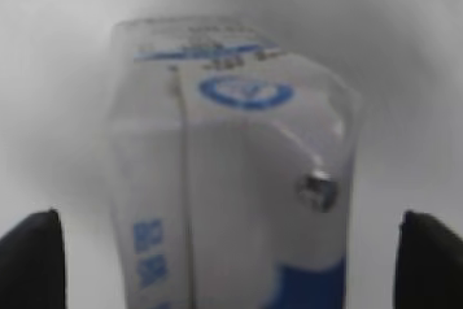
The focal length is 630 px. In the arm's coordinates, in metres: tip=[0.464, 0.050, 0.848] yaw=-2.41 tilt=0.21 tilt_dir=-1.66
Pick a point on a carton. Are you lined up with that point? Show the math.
Carton: at (237, 187)
Spot straight below the gripper: (232, 263)
Error right in the picture ≈ -0.005 m
Error up in the picture ≈ 0.026 m
Picture right, in the arm's axes = (cos(yaw), sin(yaw)) = (cos(-2.41), sin(-2.41)) = (-0.744, -0.668)
Picture up, in the arm's axes = (-sin(yaw), cos(yaw)) = (0.668, -0.744)
Move = error right · picture right + error up · picture up = -0.005 · (-0.744, -0.668) + 0.026 · (0.668, -0.744) = (0.021, -0.016) m
New position = tip + move = (0.464, 0.050) + (0.021, -0.016) = (0.485, 0.034) m
Distance to move = √(0.021² + (-0.016)²) = 0.026 m
Lined up (within 0.02 m)? 0.026 ≥ 0.02, so no
